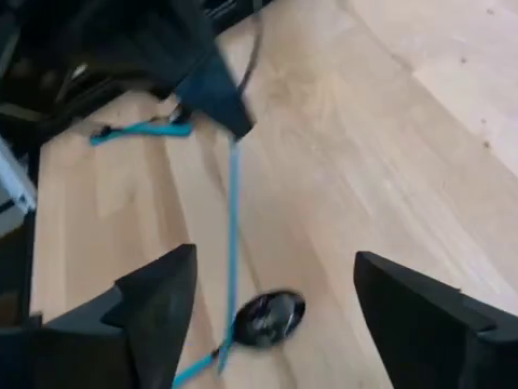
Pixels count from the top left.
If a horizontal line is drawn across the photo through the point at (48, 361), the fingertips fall above it.
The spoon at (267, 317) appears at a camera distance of 24.1 cm.
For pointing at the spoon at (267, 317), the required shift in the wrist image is down.
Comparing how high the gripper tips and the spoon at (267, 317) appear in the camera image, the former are higher.
